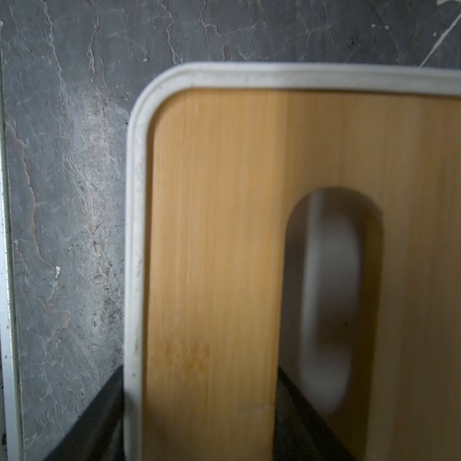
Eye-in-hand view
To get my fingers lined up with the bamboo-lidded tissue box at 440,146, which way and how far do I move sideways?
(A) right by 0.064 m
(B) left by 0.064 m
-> (A) right by 0.064 m
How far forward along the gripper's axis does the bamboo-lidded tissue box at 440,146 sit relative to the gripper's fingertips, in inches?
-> 0.4 in
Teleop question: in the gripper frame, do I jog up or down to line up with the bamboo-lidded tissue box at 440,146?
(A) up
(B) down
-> (A) up
